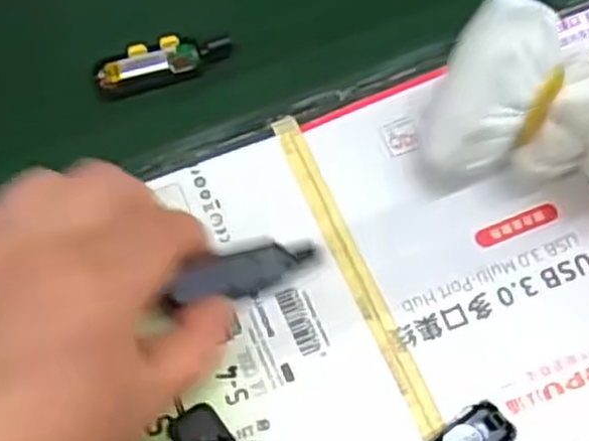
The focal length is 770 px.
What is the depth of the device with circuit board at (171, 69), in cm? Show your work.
Opposite edges: (93, 80), (231, 41)
Real size ≈ 6.1 cm
Apparent size = √((231 - 93)² + (80 - 41)²) = 143 px
Distance = focal length × real size / apparent size = 770 × 6.1 / 143 = 32.8 cm
